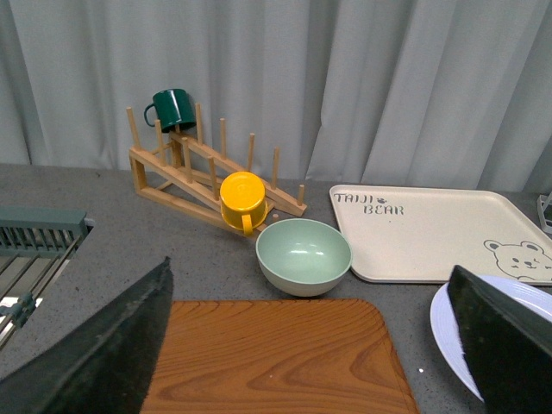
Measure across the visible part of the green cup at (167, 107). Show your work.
Physical size ≈ 7.0 cm
Endpoints: (165, 91), (171, 127)
Size in the image = √((171 - 165)² + (127 - 91)²) = 36 px
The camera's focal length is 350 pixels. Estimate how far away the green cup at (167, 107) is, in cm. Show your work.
Distance = focal length · physical size / size in the image = 350 · 7.0 / 36 = 68.1 cm
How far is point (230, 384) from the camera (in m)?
0.363
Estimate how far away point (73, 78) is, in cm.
65.8
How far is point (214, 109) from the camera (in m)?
0.702
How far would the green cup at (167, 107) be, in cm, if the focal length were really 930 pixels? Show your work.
Distance = focal length · physical size / size in the image = 930 · 7.0 / 36 = 180.8 cm
